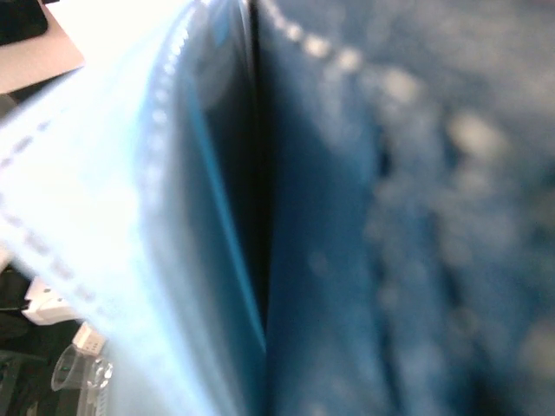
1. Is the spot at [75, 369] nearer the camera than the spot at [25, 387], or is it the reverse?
spot at [75, 369]
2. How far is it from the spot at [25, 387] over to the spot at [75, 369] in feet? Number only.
9.3
